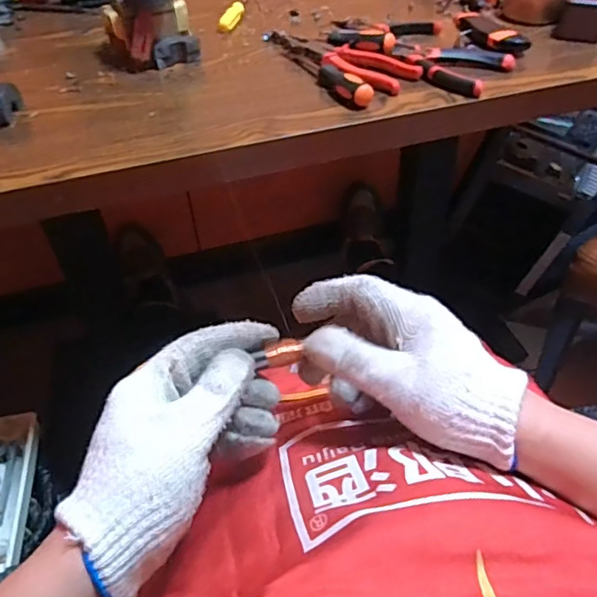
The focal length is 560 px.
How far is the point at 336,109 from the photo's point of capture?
2.024ft

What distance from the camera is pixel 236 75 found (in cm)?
69.3

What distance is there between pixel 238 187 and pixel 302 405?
1045 mm

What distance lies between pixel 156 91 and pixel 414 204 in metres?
0.639

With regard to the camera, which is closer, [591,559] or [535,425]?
[591,559]

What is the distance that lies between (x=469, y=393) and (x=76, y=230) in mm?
795

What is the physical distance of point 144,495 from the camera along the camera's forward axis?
0.284 m

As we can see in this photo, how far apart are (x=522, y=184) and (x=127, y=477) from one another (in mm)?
1049

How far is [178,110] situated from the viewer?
0.627 m

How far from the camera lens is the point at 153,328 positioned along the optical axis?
1116mm

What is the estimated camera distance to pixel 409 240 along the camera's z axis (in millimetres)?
1195

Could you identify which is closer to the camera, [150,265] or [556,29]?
[556,29]

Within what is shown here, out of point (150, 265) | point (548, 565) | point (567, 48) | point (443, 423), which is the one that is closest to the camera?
point (548, 565)

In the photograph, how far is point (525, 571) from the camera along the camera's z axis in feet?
0.849

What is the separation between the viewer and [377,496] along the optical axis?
30.3 cm

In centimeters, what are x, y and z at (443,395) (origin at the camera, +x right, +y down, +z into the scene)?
(8.3, 5.6, 31.9)

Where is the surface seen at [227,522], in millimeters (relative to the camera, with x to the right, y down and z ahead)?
(-42, 133, 332)

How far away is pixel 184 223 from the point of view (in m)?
1.365

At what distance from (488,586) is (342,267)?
3.170ft

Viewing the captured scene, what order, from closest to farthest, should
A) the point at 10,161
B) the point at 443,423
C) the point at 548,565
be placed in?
the point at 548,565, the point at 443,423, the point at 10,161

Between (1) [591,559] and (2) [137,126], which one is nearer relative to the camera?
(1) [591,559]

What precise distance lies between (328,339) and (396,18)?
65.4 centimetres

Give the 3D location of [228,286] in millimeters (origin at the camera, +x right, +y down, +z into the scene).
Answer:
(-156, -26, 1234)
